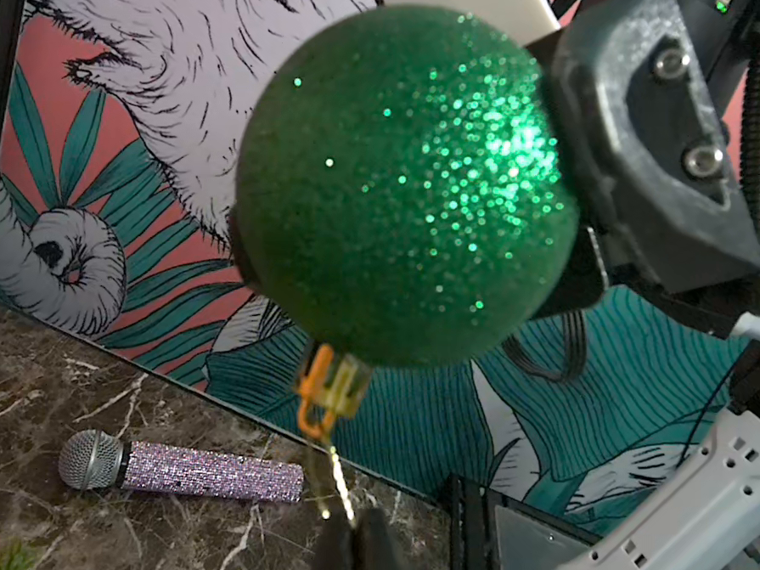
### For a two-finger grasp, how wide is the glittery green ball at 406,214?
4.9 centimetres.

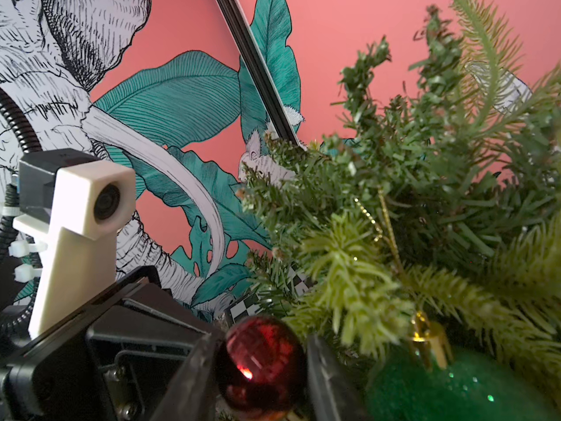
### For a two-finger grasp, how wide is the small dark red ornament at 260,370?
2.5 centimetres.

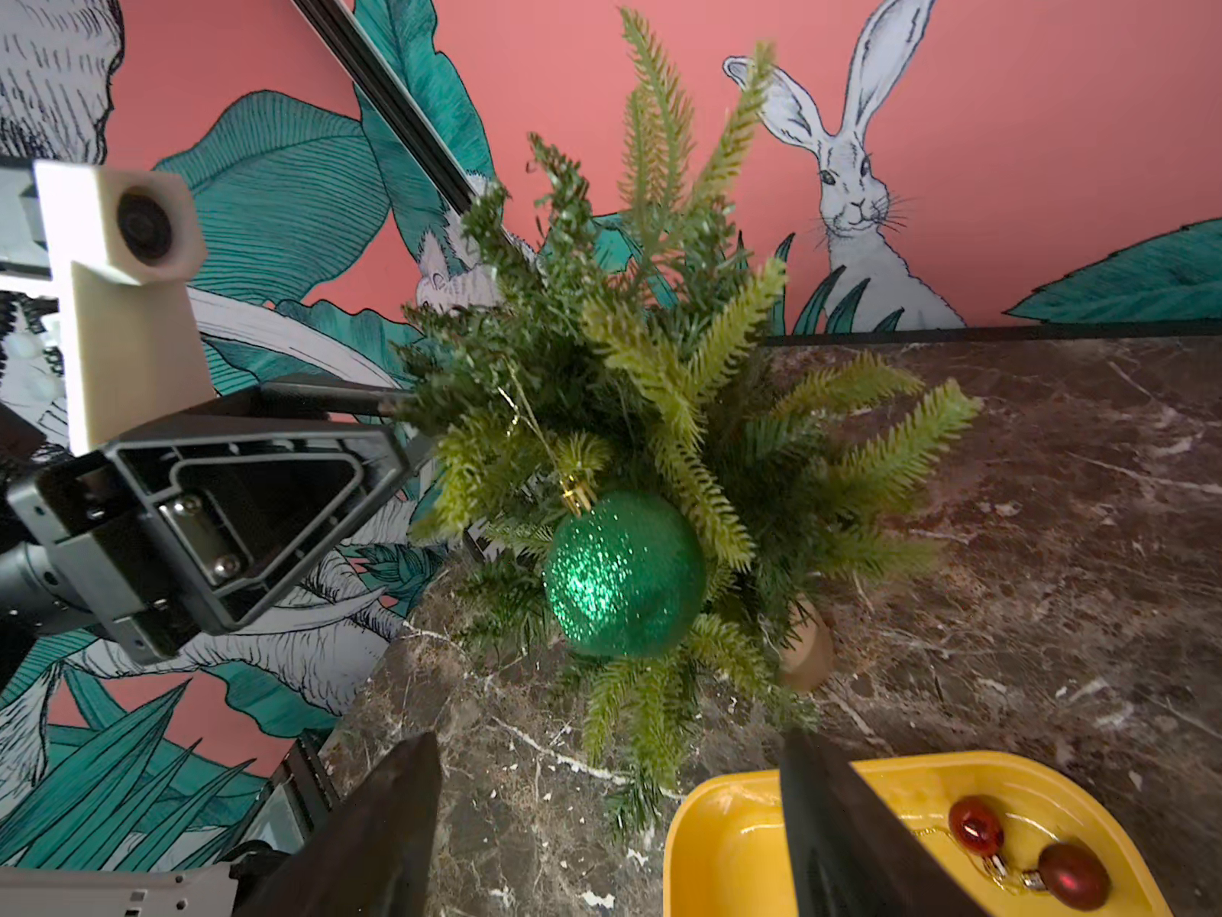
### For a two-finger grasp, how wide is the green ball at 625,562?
5.3 centimetres.

